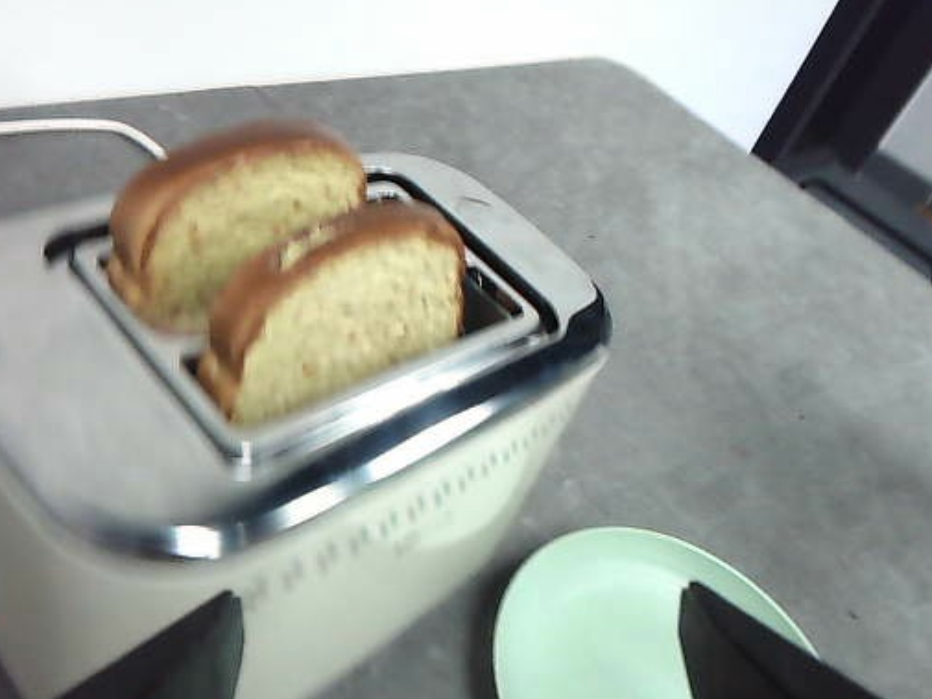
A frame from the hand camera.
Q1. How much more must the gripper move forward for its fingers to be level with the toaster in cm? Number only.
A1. 10.5

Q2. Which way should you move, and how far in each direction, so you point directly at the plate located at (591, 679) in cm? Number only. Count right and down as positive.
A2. [+6.7, +22.3]

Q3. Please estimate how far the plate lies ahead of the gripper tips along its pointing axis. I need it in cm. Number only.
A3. 26.6

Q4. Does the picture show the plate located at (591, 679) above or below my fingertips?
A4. below

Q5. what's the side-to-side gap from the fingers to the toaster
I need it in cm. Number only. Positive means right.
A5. -9.9

